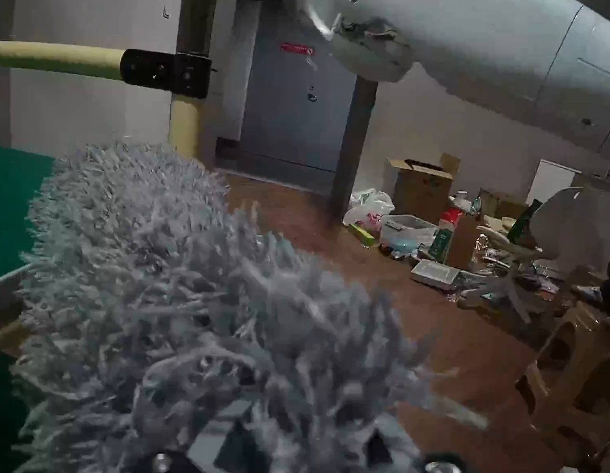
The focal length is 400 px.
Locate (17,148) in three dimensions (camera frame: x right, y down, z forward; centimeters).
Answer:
(-133.0, -42.4, 171.4)

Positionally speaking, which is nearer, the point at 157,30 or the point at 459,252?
the point at 459,252

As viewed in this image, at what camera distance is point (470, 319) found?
2.035m

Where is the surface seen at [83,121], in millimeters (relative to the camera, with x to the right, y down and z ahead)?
(-1230, -654, 2136)

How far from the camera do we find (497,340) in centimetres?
186.6

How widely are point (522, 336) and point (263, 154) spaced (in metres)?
4.427

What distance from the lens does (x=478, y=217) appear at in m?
2.657

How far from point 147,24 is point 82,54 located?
2.975 m

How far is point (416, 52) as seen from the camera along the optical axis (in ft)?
0.902

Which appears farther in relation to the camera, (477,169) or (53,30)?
(477,169)

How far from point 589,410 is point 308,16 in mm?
1593

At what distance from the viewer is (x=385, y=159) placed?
12.390ft

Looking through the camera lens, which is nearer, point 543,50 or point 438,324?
point 543,50

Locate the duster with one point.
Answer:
[166,295]

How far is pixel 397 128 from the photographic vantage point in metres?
3.843

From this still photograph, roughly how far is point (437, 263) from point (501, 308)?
50.1 centimetres

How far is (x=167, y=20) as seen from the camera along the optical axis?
304.0cm

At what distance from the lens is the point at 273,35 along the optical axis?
5.289 metres
